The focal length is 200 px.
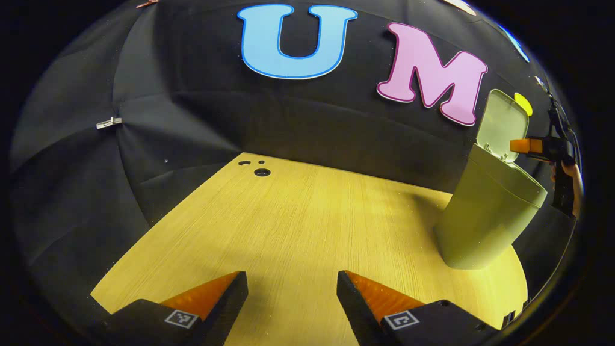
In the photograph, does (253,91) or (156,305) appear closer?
(156,305)

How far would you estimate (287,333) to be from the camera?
178 mm

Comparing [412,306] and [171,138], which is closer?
[412,306]

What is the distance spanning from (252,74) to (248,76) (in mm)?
14

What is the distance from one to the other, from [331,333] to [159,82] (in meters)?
0.895

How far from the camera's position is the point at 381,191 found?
624 millimetres

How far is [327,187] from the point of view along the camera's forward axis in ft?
1.953

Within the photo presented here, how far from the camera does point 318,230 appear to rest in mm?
411

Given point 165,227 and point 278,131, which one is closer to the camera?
point 165,227

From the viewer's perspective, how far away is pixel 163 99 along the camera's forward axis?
502 millimetres

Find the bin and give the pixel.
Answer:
[485,214]

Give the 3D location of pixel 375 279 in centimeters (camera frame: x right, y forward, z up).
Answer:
(13.6, 29.7, -22.3)

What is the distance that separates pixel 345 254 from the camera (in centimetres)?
35.4

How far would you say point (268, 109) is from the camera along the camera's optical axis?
56.9cm

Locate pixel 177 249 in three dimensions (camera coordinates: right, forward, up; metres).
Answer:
(-0.248, 0.279, -0.162)

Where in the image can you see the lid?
[502,124]

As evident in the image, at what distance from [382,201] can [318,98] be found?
400 millimetres

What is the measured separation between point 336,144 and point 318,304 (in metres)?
0.513

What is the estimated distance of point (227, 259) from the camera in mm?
292
